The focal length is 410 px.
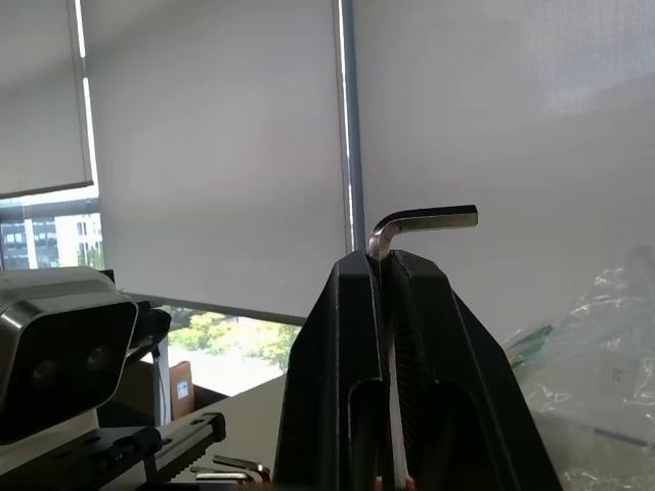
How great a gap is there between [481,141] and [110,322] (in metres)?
0.641

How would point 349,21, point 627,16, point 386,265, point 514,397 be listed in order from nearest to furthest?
point 514,397
point 386,265
point 627,16
point 349,21

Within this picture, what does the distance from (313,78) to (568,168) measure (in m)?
0.505

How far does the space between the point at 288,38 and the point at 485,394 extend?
91.3 cm

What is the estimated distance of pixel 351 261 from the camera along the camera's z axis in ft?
0.292

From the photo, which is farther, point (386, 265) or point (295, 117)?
point (295, 117)

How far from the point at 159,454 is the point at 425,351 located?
0.467 ft

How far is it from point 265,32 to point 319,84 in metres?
0.183

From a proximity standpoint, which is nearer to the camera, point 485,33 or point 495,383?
point 495,383

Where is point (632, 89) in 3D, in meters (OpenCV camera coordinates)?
(0.393, -0.199, 0.514)

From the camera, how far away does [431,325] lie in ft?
0.219

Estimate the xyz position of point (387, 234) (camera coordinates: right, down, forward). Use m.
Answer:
(0.015, -0.002, 0.095)

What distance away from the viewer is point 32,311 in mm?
113

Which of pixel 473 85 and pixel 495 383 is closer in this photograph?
pixel 495 383

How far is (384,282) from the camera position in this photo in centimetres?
8.9

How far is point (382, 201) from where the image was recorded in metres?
0.768

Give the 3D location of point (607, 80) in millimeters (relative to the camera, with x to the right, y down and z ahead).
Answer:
(377, -220, 537)

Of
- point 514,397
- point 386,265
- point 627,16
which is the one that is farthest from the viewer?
point 627,16

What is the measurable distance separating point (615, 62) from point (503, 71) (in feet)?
0.473

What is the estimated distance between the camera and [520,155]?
618mm

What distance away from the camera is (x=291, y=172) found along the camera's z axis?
88.4 centimetres

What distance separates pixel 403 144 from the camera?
741mm

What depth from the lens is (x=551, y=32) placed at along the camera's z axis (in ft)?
1.869
